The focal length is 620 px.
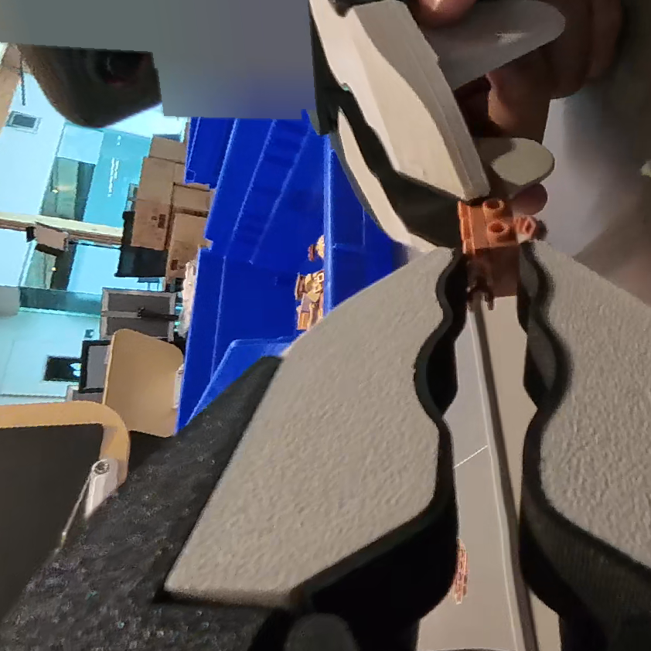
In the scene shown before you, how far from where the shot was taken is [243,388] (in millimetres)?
94

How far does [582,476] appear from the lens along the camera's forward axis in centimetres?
7.0

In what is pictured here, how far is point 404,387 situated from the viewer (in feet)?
0.290

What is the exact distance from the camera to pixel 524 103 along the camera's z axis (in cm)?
19.1

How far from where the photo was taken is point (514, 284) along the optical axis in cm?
13.2
